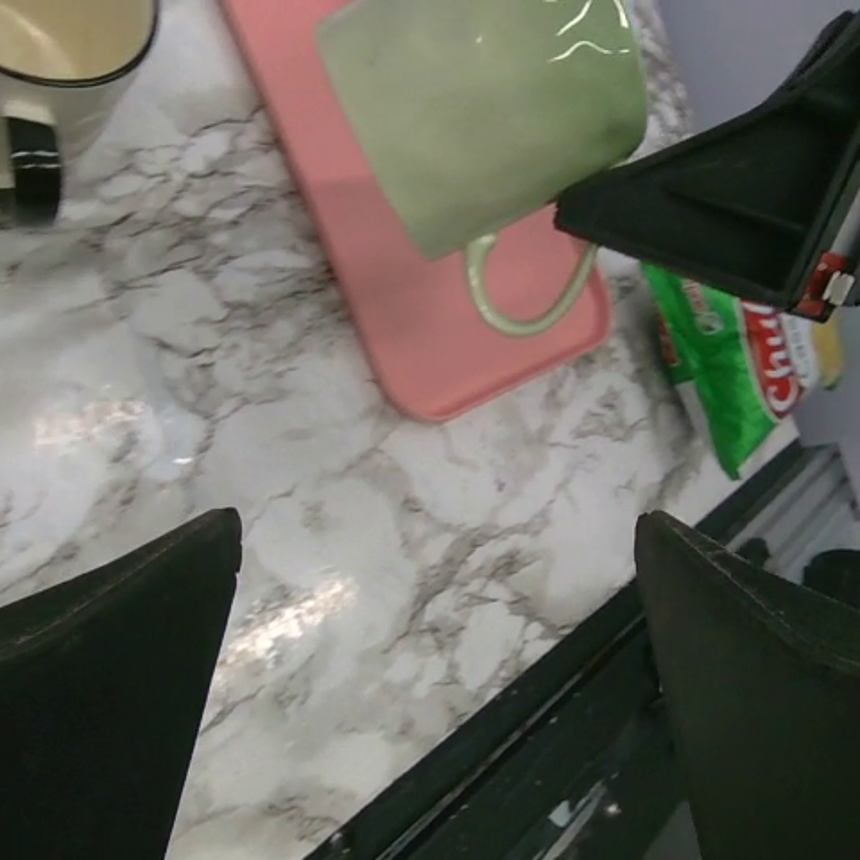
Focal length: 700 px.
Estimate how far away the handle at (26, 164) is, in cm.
21.9
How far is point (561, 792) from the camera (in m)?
0.427
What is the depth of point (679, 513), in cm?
56.1
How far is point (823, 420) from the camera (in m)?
0.757
